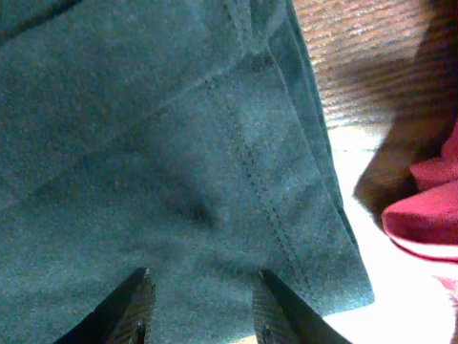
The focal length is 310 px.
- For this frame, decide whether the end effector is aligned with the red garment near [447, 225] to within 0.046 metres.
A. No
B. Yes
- A.
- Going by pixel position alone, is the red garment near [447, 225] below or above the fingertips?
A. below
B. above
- B.
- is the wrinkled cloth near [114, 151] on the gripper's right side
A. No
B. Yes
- A.
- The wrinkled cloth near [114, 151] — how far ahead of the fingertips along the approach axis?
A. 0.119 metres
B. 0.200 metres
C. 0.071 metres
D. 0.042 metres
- D.
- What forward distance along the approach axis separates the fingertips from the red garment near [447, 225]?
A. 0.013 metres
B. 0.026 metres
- A.
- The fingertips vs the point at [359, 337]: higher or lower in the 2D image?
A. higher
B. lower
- A.
